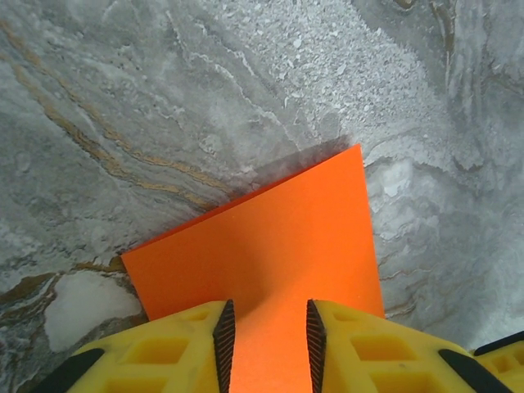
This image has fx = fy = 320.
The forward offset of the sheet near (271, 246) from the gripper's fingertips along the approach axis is 2.3 cm.
